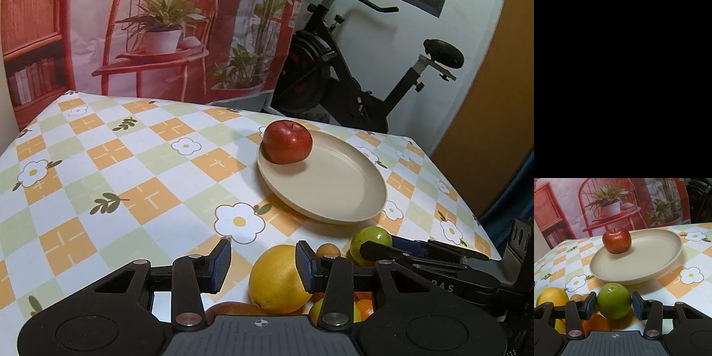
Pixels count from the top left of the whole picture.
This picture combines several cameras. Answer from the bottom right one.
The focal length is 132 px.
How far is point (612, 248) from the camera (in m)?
0.298
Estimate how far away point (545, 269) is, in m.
0.423
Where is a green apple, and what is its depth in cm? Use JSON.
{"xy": [614, 301], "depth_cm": 13.1}
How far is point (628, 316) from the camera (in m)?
0.166
